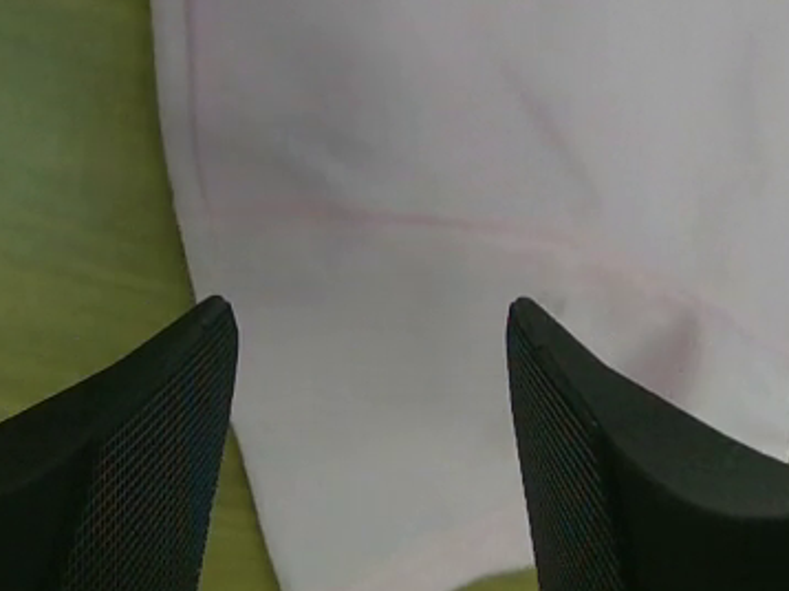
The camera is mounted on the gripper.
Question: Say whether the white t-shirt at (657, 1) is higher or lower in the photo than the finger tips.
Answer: higher

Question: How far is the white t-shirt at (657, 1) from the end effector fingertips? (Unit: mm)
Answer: around 104 mm

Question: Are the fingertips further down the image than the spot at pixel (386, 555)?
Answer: no

